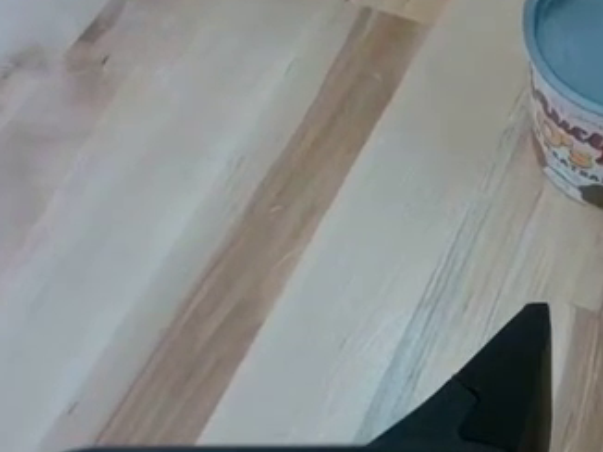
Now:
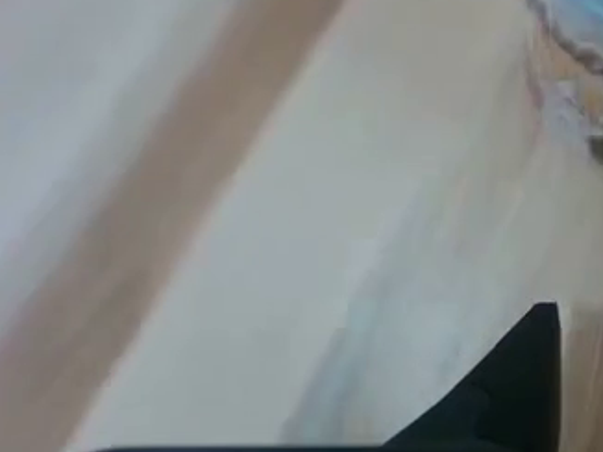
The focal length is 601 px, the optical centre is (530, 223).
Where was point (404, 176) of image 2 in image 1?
[445, 221]
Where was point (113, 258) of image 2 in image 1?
[229, 291]
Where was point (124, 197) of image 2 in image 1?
[235, 246]
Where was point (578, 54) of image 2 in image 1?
[569, 129]
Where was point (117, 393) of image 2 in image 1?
[237, 390]
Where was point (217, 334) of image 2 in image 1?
[311, 343]
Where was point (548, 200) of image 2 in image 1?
[553, 234]
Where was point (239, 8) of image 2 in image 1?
[314, 103]
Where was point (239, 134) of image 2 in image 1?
[319, 196]
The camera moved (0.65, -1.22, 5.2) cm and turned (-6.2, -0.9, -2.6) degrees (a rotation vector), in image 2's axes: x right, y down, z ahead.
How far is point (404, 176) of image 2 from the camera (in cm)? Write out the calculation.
Match in image 1: (445, 221)
Lens distortion: small
With the camera's turn undone = (445, 221) rotated by (6.2, 0.9, 2.6) degrees = (456, 152)
Disparity in x = 456 - 404 = 52 px
Pixels from centre = 456 - 530 = -74 px
Depth = (focal length * move right - pixels from centre * move ahead) / disparity = (601 * 0.65 - (-74) * 5.2) / 52 = (390.65 - (-384.8)) / 52 = 775.45 / 52 = 14.9 cm
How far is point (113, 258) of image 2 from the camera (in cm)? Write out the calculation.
Match in image 1: (229, 291)
Lens distortion: small
With the camera's turn undone = (229, 291) rotated by (6.2, 0.9, 2.6) degrees = (241, 212)
Disparity in x = 241 - 113 = 128 px
Pixels from centre = 241 - 530 = -289 px
Depth = (focal length * move right - pixels from centre * move ahead) / disparity = (601 * 0.65 - (-289) * 5.2) / 128 = (390.65 - (-1502.8)) / 128 = 1893.45 / 128 = 14.8 cm
